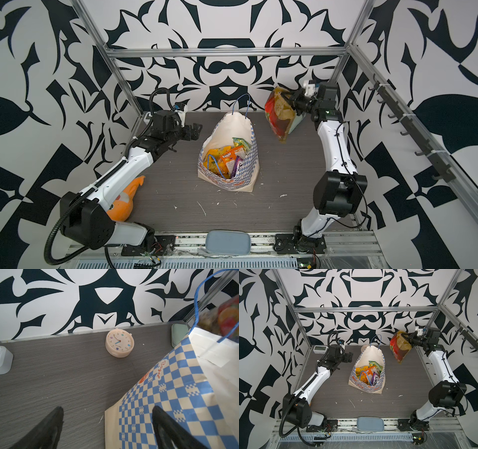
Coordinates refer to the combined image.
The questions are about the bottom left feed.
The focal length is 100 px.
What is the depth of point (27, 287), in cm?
30.5
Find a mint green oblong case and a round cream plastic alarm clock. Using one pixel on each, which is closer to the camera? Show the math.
Mint green oblong case: at (179, 335), depth ≈ 50.6 cm
Round cream plastic alarm clock: at (120, 344), depth ≈ 42.9 cm
Depths: 42.9 < 50.6
Answer: round cream plastic alarm clock
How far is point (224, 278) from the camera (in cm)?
49.9
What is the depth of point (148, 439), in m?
0.15
